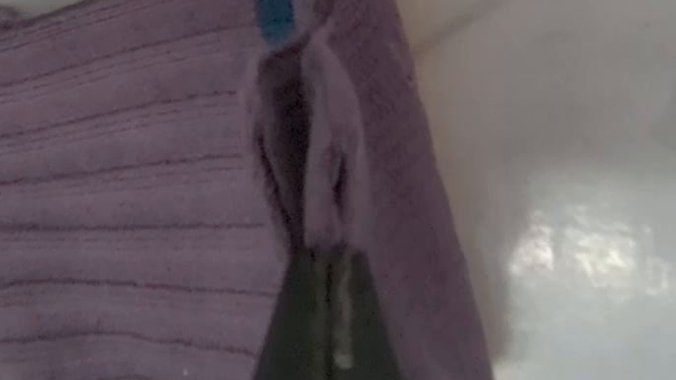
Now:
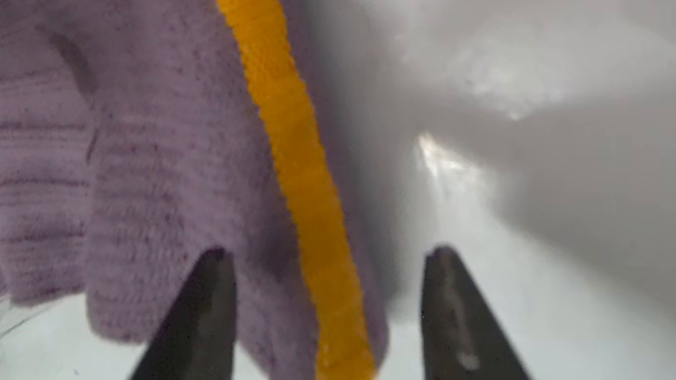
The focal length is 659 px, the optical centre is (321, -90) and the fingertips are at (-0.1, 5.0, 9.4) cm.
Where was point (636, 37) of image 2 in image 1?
[658, 153]
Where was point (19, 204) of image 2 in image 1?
[32, 304]
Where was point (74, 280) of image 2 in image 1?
[88, 377]
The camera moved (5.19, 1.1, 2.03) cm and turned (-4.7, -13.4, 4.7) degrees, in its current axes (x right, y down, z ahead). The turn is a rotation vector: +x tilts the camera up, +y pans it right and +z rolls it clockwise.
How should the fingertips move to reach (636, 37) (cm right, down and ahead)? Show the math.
In image 1: (658, 153)
Lens distortion: small
Corrected for the turn = (658, 153) rotated by (4.7, 13.4, -4.7) degrees = (891, 90)
Disparity in x = 891 − 636 = 255 px
Pixels from centre = 891 − 321 = 570 px
Depth = (focal length × move right − pixels from centre × move ahead) ÷ disparity = (659 × 5.19 − 570 × 2.03) ÷ 255 = (3420.21 − 1157.1) ÷ 255 = 2263.11 ÷ 255 = 8.9 cm
Right of the camera = (x − centre x) × depth ÷ focal length = (636 − 321) × 8.9 ÷ 659 = 4.3 cm
Down from the camera = (y − centre y) × depth ÷ focal length = (37 − (-90)) × 8.9 ÷ 659 = 1.7 cm
From the fingertips = (right, down, depth) − fingertips = (4.3, 1.7, 8.9) − (-0.1, 5.0, 9.4) = (4.4, -3.3, -0.5) cm
Between the fingers? no
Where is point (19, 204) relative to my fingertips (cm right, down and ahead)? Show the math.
In image 1: (32, 304)
Lens distortion: small
Corrected for the turn = (32, 304) rotated by (4.7, 13.4, -4.7) degrees = (236, 226)
Disparity in x = 236 − 19 = 217 px
Pixels from centre = 236 − 321 = -85 px
Depth = (focal length × move right − pixels from centre × move ahead) ÷ disparity = (659 × 5.19 − (-85) × 2.03) ÷ 217 = (3420.21 − (-172.55)) ÷ 217 = 3592.76 ÷ 217 = 16.6 cm
Right of the camera ≈ -7.6 cm
Down from the camera ≈ 6.9 cm
From the fingertips = (right, down, depth) − fingertips = (-7.6, 6.9, 16.6) − (-0.1, 5.0, 9.4) = (-7.5, 1.9, 7.2) cm
Between the fingers? no
